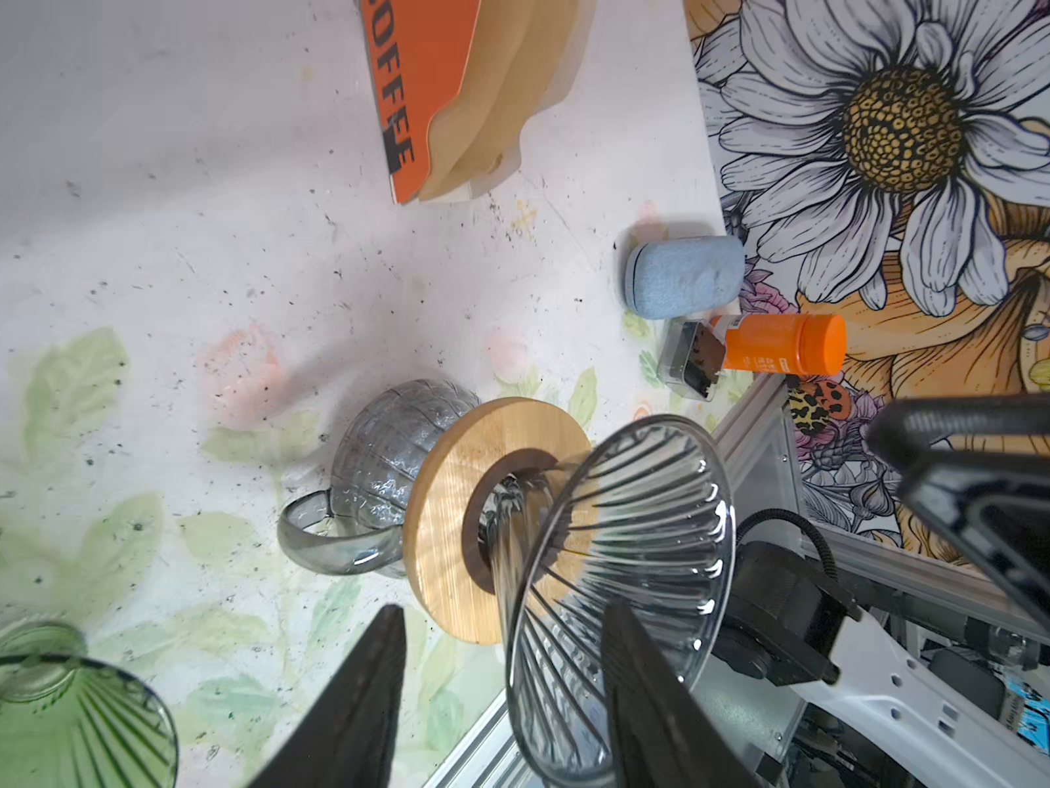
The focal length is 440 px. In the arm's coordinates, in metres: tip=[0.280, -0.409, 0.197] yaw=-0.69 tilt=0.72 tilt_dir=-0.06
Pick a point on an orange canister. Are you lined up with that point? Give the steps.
Orange canister: at (774, 343)
Where the gripper would land if lowered vertically: (308, 461)
Gap right in the picture ~ 0.386 m
Gap up in the picture ~ 0.060 m
Picture right, in the arm's axes = (cos(yaw), sin(yaw)) = (cos(-0.69), sin(-0.69)) = (0.771, -0.637)
Picture up, in the arm's axes = (-sin(yaw), cos(yaw)) = (0.637, 0.771)
Move = gap right * picture right + gap up * picture up = 0.386 * (0.771, -0.637) + 0.060 * (0.637, 0.771) = (0.336, -0.200) m
Goal = tip + move = (0.280, -0.409) + (0.336, -0.200) = (0.616, -0.609) m
Length of the move = sqrt(0.336**2 + (-0.200)**2) = 0.391 m
Lined up (within 0.02 m)? 0.391 >= 0.02, so no
